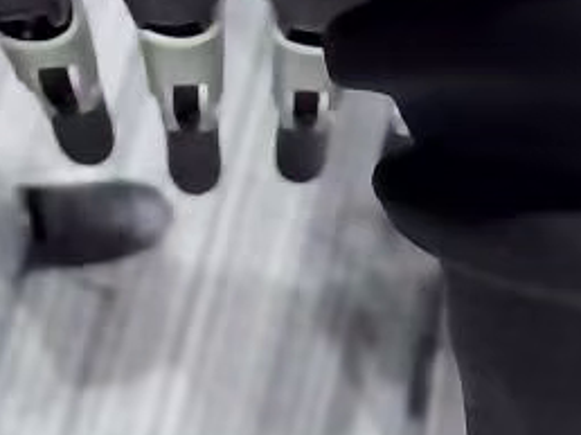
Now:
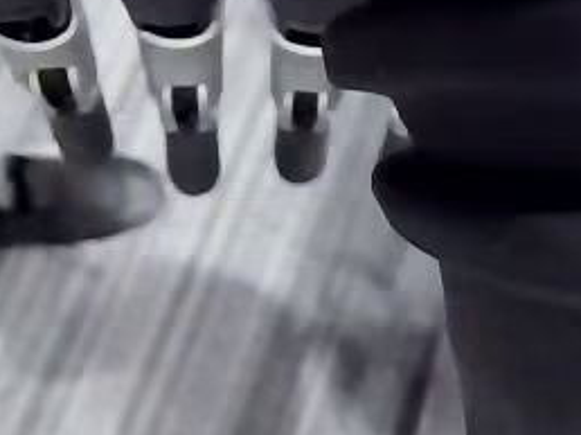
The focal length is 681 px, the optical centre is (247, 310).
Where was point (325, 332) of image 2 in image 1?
[335, 308]
